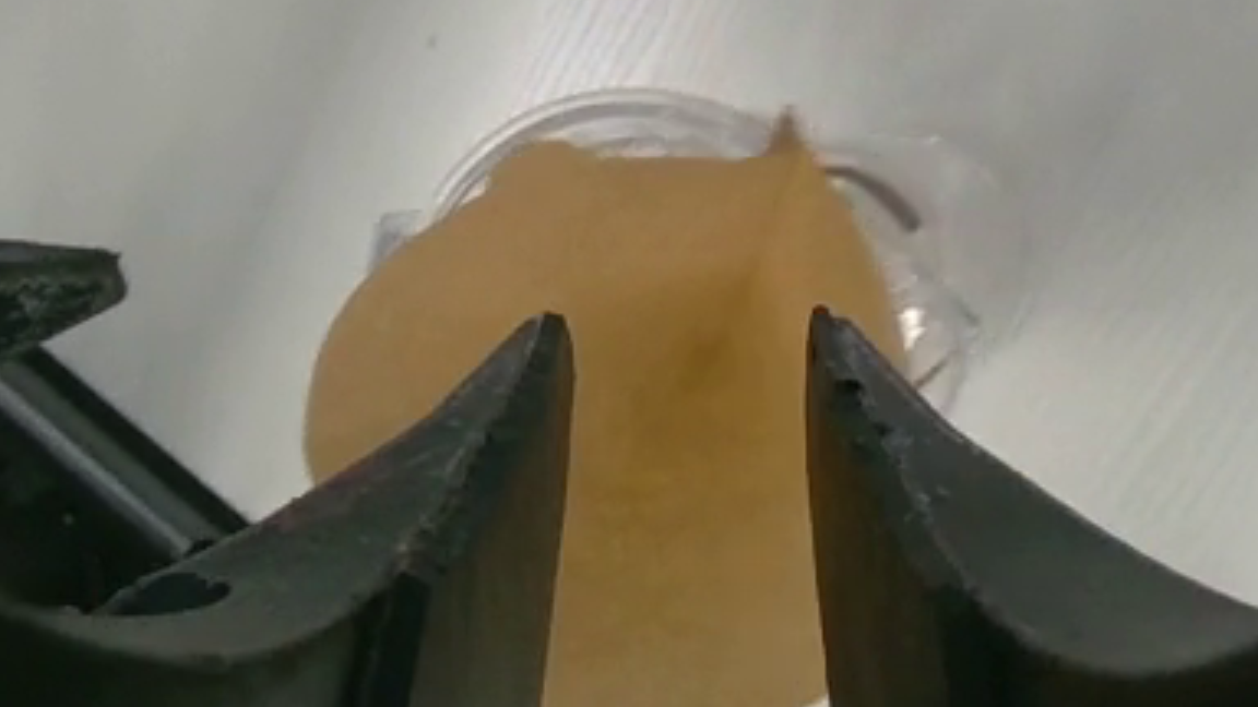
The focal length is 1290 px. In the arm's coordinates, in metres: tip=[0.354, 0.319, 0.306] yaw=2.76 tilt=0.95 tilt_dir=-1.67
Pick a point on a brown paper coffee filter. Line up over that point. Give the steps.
Brown paper coffee filter: pixel (689, 270)
Spot straight below the gripper: (795, 313)
Gap right in the picture ≈ -0.016 m
Gap up in the picture ≈ 0.007 m
Picture right, in the arm's axes = (cos(yaw), sin(yaw)) = (cos(2.76), sin(2.76)) = (-0.928, 0.372)
Picture up, in the arm's axes = (-sin(yaw), cos(yaw)) = (-0.372, -0.928)
Move = gap right × picture right + gap up × picture up = -0.016 × (-0.928, 0.372) + 0.007 × (-0.372, -0.928) = (0.012, -0.012) m
Goal = tip + move = (0.354, 0.319) + (0.012, -0.012) = (0.366, 0.307) m
Length of the move = √(0.012² + (-0.012)²) = 0.017 m
Lined up to begin with (within 0.02 m)? 0.017 < 0.02, so yes
